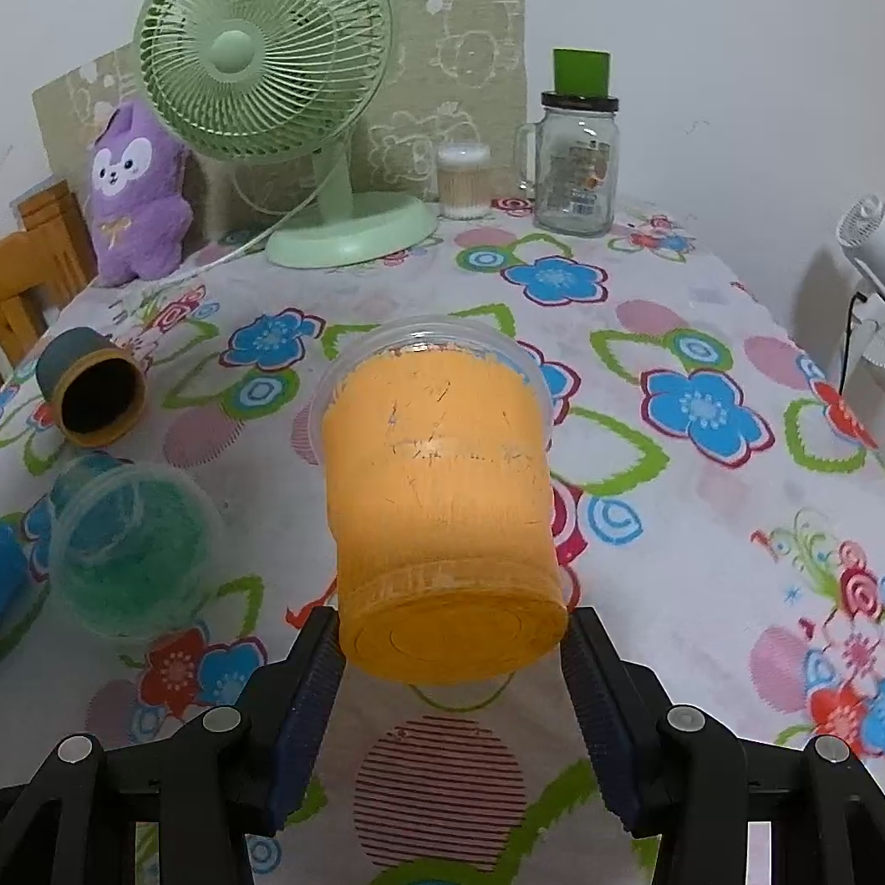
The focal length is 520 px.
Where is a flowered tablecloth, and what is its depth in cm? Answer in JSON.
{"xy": [699, 570], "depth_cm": 20.0}
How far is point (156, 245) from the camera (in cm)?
43.9
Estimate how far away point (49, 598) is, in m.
0.203
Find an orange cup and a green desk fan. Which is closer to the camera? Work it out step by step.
Orange cup: at (445, 516), depth: about 10.4 cm
Green desk fan: at (290, 110), depth: about 28.5 cm
Compare the depths: 10.4 < 28.5
Answer: orange cup
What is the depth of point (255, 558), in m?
0.217
